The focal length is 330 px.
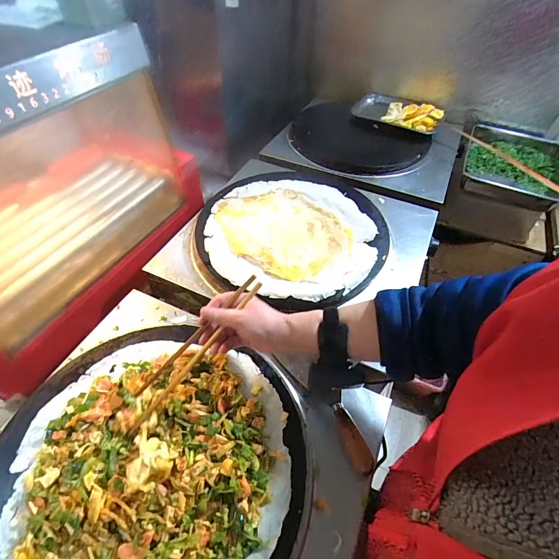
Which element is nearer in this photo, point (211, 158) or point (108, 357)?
point (108, 357)

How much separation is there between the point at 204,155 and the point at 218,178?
176mm

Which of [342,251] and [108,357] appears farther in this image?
[342,251]

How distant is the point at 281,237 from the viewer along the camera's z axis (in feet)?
2.170

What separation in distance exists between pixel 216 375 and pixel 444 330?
0.307 meters

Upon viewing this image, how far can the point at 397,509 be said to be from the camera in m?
0.378

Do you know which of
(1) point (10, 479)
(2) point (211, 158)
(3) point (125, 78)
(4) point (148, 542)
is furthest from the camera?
(2) point (211, 158)

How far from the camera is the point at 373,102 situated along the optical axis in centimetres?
102.9

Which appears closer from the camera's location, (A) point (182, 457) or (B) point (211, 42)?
(A) point (182, 457)

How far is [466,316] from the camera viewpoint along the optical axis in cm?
34.8

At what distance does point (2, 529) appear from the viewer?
14.45 inches

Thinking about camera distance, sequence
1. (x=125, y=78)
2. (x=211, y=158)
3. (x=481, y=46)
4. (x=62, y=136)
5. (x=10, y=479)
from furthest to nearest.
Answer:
1. (x=211, y=158)
2. (x=481, y=46)
3. (x=62, y=136)
4. (x=125, y=78)
5. (x=10, y=479)

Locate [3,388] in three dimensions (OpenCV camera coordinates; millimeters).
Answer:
(-431, 171, 520)

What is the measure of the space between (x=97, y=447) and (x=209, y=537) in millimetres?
176

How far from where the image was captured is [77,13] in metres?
0.526

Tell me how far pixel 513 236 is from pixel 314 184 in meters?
0.576

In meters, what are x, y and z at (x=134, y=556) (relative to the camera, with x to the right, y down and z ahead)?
(-0.152, 0.291, 0.350)

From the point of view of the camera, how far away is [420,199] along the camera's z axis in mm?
789

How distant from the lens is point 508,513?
0.177 meters

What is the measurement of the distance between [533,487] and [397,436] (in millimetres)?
1148

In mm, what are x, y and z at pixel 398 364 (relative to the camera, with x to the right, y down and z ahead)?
(144, 103, 405)

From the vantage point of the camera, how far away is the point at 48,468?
0.401 meters

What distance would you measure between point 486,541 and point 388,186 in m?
0.757
